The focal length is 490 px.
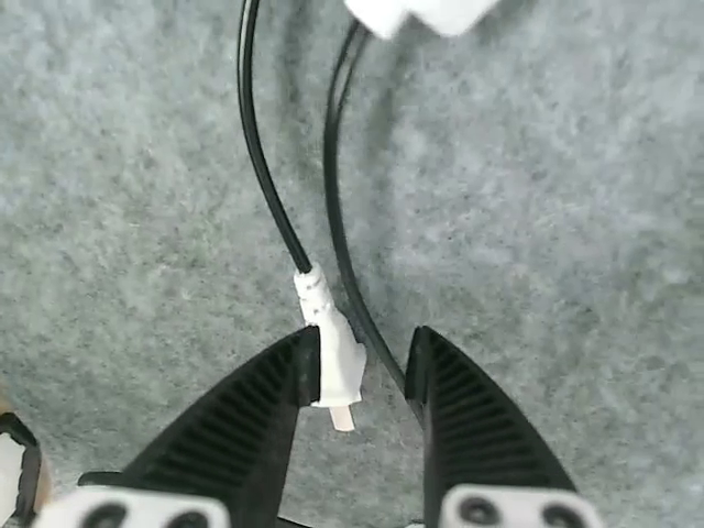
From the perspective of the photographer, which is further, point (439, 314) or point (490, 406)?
point (439, 314)

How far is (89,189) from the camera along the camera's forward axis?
14.0 centimetres

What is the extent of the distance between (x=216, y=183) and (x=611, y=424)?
0.14 meters

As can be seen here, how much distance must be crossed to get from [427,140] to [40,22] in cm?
9.9

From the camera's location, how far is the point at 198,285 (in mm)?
151

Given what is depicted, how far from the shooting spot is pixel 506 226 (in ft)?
0.43

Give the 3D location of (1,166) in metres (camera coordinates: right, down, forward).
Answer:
(-0.102, -0.028, 0.139)

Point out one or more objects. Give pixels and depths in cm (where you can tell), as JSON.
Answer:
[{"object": "white plug", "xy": [334, 369]}, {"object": "grey carpet", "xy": [573, 221], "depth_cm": 13.0}, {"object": "white socket block", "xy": [425, 10]}]

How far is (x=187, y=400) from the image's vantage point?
17.4 cm

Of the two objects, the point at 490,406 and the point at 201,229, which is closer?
the point at 490,406

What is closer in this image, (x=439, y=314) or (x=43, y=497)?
(x=439, y=314)

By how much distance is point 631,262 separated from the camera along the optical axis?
0.13 meters

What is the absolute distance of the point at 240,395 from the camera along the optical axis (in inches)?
3.93

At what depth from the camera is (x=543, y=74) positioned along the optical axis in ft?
0.38

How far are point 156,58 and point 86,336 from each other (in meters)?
0.10

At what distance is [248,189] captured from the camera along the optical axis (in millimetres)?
135

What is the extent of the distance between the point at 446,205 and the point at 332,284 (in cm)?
4.1

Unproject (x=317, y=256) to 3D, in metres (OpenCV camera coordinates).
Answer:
(-0.013, -0.002, 0.143)
